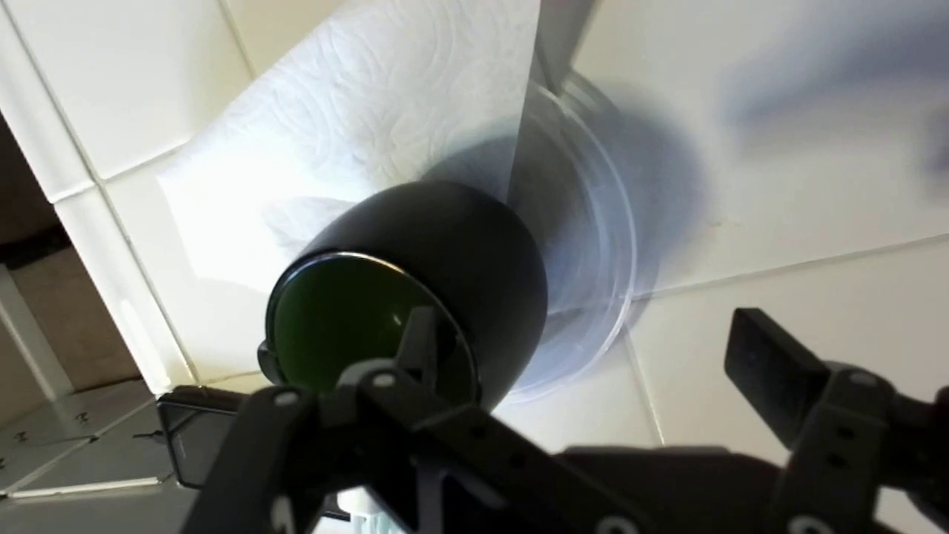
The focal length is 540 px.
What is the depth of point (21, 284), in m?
1.813
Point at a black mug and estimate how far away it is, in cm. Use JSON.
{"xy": [430, 247], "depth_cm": 18.9}
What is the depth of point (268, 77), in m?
0.243
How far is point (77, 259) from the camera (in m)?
1.691
